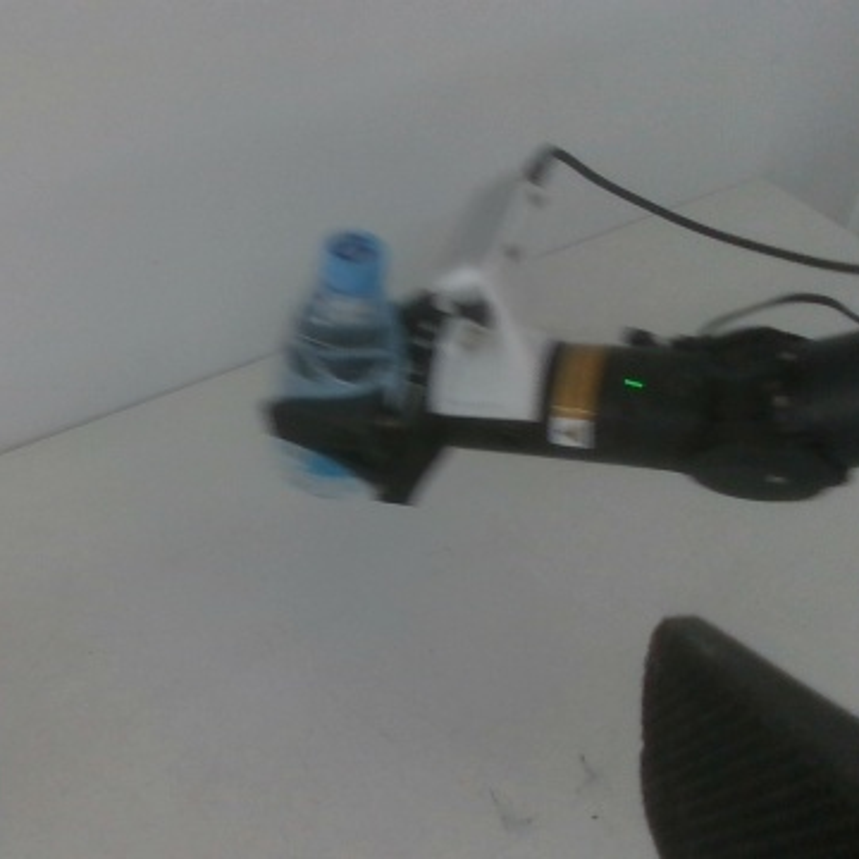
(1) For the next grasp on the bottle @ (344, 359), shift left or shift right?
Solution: right
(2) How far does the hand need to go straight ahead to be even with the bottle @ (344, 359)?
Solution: 37.5 cm
